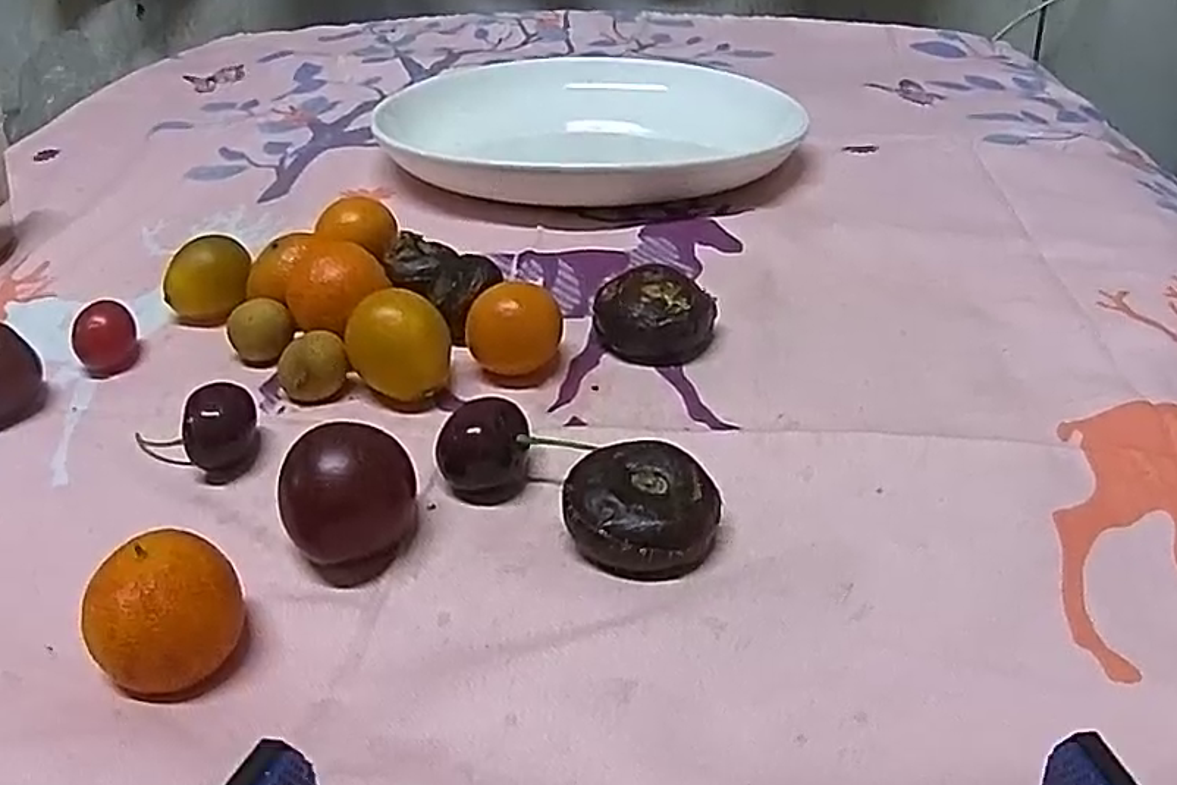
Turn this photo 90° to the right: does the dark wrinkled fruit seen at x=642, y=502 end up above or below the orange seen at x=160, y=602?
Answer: Below
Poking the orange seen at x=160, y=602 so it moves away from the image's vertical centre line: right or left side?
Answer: Right
